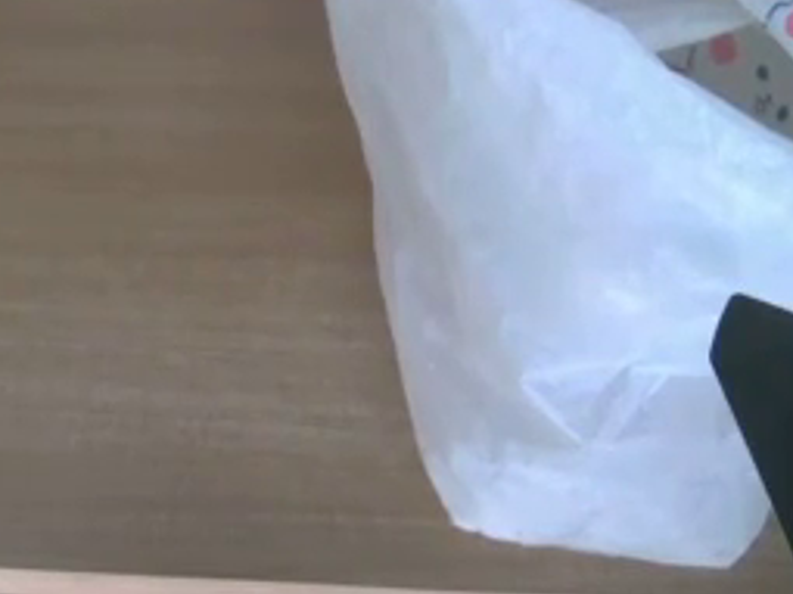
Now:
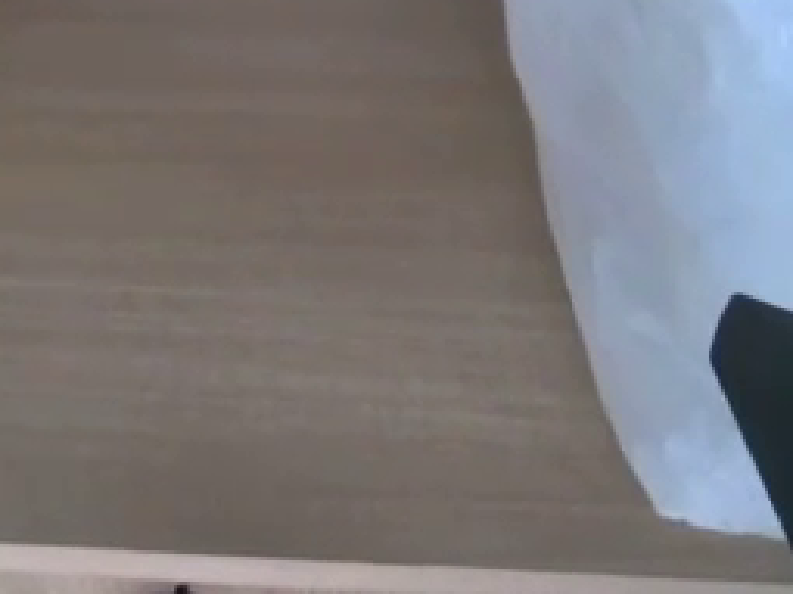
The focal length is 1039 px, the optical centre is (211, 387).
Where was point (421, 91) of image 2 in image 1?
[273, 103]
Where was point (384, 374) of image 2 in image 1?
[204, 386]
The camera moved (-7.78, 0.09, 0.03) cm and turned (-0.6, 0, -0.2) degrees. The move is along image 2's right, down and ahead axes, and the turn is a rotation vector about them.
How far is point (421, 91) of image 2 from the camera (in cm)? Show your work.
Match in image 1: (273, 103)
Lens distortion: small
Without the rotation = (273, 103) rotated by (0.6, 0, 0.2) degrees = (274, 91)
Parallax in x = 274 − 421 = -147 px
Pixels from centre = 274 − 211 = 63 px
Depth = (focal length × move right − pixels from centre × move ahead) ÷ parallax = (1039 × (-7.78) − 63 × 0.03) ÷ (-147) = (-8083.42 − 1.89) ÷ (-147) = -8085.31 ÷ (-147) = 55.0 cm
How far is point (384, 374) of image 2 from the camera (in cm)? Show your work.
Match in image 1: (204, 386)
Lens distortion: small
Without the rotation = (204, 386) rotated by (0.6, 0, 0.2) degrees = (204, 375)
Parallax in x = 204 − 384 = -180 px
Pixels from centre = 204 − 211 = -7 px
Depth = (focal length × move right − pixels from centre × move ahead) ÷ parallax = (1039 × (-7.78) − (-7) × 0.03) ÷ (-180) = (-8083.42 − (-0.21)) ÷ (-180) = -8083.21 ÷ (-180) = 44.9 cm
